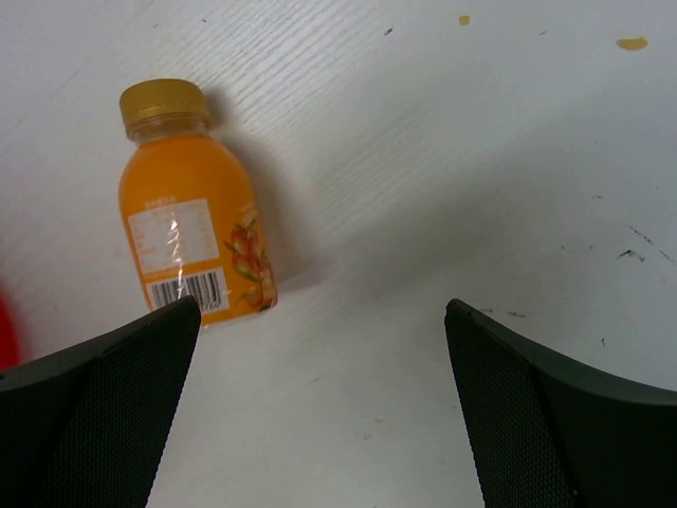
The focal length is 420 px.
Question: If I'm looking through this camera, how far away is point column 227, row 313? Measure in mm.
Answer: 187 millimetres

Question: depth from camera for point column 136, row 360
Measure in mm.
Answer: 104 millimetres

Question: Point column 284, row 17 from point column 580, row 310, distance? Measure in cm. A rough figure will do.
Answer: 23 centimetres

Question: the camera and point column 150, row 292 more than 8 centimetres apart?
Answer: Yes

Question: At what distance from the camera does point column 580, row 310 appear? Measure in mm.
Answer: 240 millimetres

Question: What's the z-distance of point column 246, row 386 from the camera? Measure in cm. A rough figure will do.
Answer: 28 centimetres

